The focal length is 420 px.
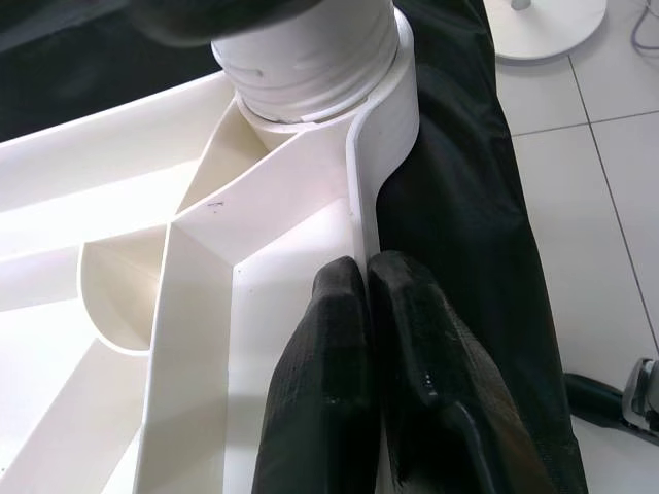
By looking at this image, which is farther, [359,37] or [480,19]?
[480,19]

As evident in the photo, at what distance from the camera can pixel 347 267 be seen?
0.088 meters

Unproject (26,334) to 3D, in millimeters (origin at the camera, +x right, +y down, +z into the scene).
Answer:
(-133, 37, 176)

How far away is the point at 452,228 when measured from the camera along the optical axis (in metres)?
0.124

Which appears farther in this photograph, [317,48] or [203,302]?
[203,302]

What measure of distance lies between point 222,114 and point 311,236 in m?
0.054

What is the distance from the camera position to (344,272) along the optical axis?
0.085m

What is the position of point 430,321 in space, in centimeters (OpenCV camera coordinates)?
(1.5, 1.1, 6.4)

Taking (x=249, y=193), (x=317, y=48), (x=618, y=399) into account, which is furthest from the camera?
(x=618, y=399)

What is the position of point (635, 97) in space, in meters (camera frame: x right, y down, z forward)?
(0.599, -0.302, 0.824)

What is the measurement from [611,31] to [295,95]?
1057mm

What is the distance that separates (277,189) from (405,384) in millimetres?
81

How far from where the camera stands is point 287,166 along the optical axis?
0.387 feet

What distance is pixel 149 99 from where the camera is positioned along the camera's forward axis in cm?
15.0

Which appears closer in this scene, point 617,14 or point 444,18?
point 444,18

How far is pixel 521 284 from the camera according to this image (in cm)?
11.2

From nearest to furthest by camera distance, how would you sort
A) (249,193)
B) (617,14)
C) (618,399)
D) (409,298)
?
1. (409,298)
2. (249,193)
3. (618,399)
4. (617,14)

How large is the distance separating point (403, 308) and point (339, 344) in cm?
1.2

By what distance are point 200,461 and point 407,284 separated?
0.258 ft

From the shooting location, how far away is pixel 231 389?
132 millimetres

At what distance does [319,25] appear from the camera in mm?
88

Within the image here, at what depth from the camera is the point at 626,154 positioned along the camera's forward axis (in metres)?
0.801

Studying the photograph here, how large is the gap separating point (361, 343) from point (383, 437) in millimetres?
19
